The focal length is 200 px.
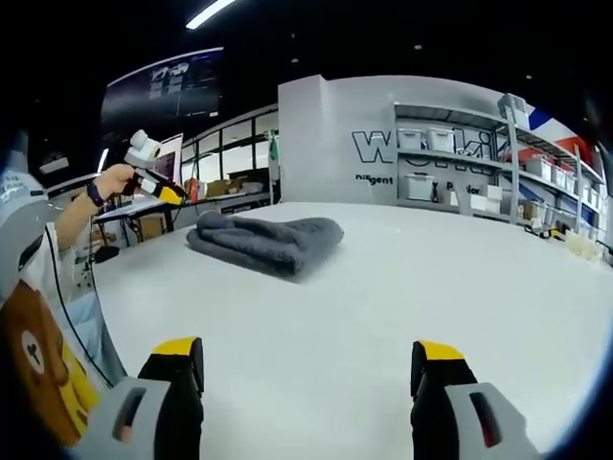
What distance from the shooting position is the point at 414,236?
46.9 centimetres

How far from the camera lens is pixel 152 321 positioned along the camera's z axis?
17.8 centimetres

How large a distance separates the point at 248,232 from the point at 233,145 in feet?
14.307

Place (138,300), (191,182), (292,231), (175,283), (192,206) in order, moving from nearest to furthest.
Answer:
(138,300)
(175,283)
(292,231)
(192,206)
(191,182)

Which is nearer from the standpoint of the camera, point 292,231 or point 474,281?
point 474,281

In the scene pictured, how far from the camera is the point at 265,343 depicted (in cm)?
16.6

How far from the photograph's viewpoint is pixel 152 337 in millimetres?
152

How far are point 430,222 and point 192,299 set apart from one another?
28.65 inches

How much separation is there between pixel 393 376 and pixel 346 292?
0.133 metres

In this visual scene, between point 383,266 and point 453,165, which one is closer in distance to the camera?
point 383,266

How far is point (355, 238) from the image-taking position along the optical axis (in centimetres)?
47.1

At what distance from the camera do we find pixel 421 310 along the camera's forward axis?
0.634ft

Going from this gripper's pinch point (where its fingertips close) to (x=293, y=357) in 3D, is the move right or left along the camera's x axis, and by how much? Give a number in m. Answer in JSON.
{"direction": "left", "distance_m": 0.024}

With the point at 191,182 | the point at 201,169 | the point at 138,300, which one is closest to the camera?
the point at 138,300

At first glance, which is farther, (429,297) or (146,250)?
(146,250)

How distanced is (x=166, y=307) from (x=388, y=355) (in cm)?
26.4

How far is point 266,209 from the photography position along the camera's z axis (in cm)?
102.8

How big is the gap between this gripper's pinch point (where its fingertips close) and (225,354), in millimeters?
96

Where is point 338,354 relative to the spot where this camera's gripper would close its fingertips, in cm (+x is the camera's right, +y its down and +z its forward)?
(1.4, 3.6, 2.4)

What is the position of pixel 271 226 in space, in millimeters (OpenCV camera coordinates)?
(-71, -36, 384)

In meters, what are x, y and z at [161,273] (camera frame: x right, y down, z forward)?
(-0.280, 0.054, 0.308)

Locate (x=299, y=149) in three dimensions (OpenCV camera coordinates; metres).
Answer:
(-0.143, -1.532, 2.950)

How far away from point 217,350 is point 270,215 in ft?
2.379

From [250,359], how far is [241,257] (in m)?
0.220

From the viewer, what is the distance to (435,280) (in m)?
0.254

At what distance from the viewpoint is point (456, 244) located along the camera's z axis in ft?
1.284

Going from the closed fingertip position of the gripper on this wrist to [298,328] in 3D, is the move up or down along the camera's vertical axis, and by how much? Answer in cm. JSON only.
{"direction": "down", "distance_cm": 2.6}
